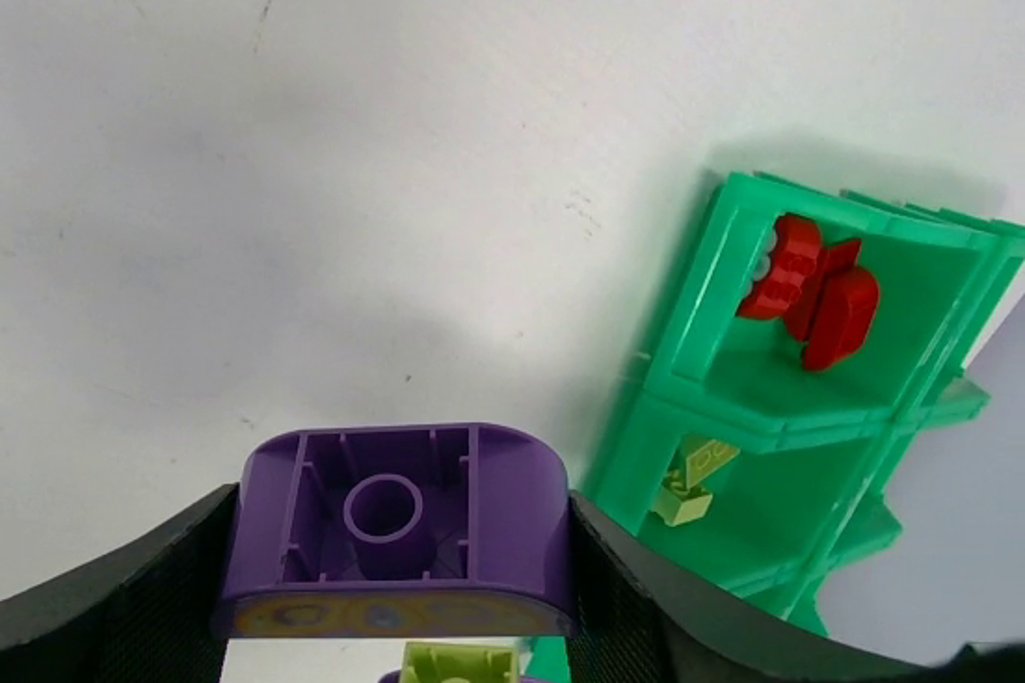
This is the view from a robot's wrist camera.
<question>gripper aperture needed for the purple end brick at [426, 527] (cm)? Format: JSON</question>
<answer>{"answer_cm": 3.4}</answer>
<question>In this picture, how far from the camera is the purple end brick at [426, 527] (cm)? Format: JSON</question>
<answer>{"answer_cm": 11.9}</answer>
<question>Longest visible extent of the purple end brick at [426, 527] (cm)? Format: JSON</question>
<answer>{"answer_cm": 5.4}</answer>
